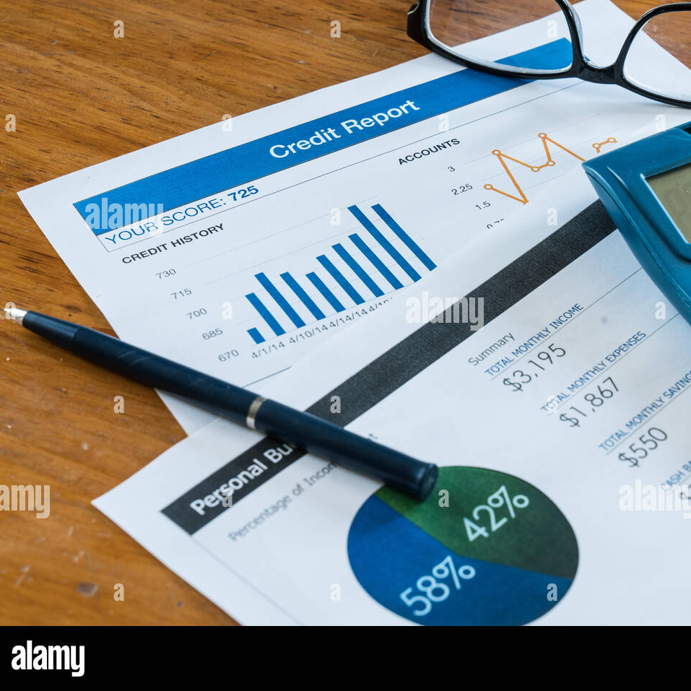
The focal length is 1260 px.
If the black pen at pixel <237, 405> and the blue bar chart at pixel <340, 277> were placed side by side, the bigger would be the black pen.
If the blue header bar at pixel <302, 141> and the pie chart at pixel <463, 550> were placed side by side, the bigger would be the blue header bar.
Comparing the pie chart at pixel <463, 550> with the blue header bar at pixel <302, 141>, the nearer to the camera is the pie chart.
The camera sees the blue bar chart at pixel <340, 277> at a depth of 40.5 cm.
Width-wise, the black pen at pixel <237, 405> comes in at 0.9 cm.
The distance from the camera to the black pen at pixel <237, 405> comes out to 36.1 cm.
